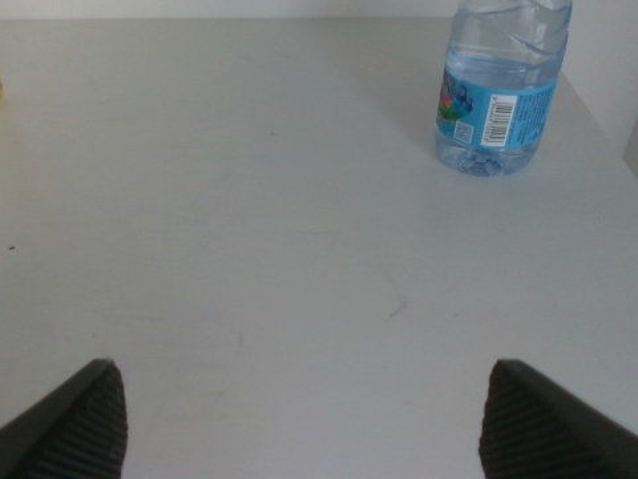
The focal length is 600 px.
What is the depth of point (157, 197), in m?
0.368
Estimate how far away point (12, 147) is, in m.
0.413
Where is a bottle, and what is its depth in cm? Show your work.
Pixel: (509, 32)
Edges: (444, 75), (552, 92)
Apparent size = √((552 - 444)² + (92 - 75)²) = 109 px
Actual size ≈ 5.9 cm
Depth = focal length · actual size / apparent size = 600 · 5.9 / 109 = 32.5 cm
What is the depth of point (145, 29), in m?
0.568
